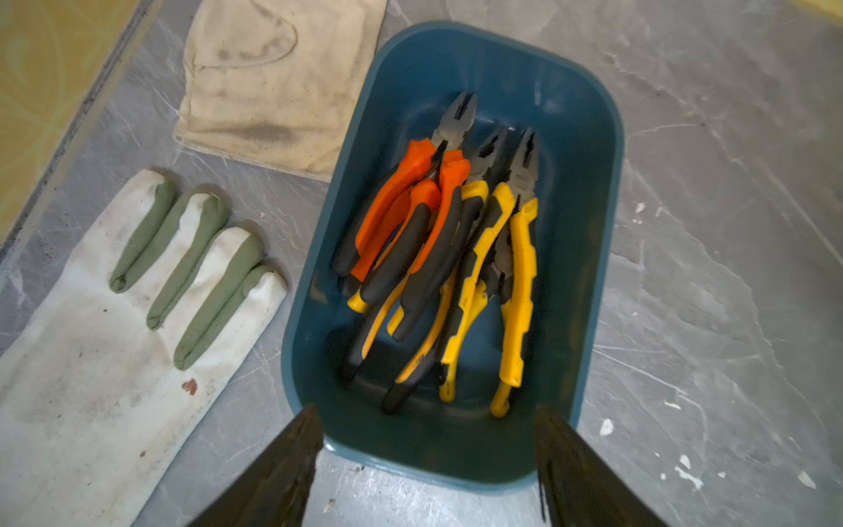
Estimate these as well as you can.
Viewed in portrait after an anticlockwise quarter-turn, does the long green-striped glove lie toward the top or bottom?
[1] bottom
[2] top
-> 1
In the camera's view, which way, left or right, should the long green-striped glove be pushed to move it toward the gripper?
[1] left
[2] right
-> 2
